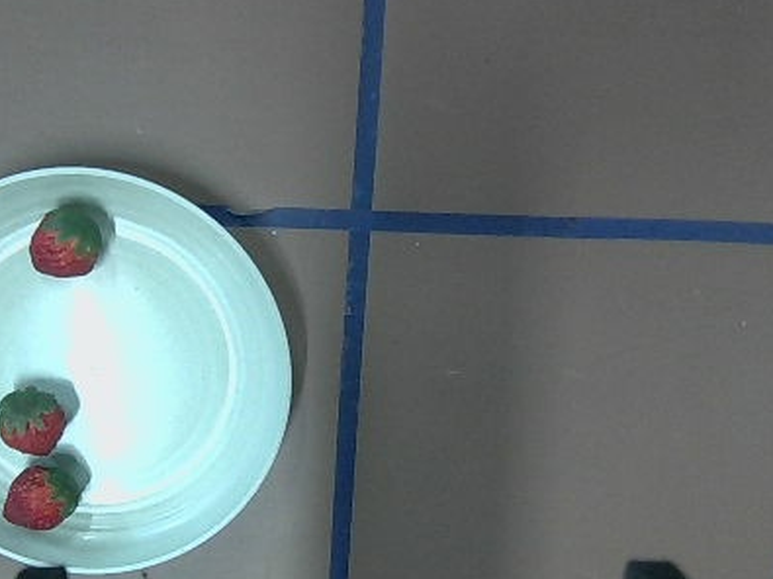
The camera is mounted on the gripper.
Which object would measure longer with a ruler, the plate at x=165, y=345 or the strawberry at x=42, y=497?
plate
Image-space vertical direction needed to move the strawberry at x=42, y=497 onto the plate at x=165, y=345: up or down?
up
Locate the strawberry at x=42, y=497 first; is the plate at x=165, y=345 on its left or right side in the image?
right
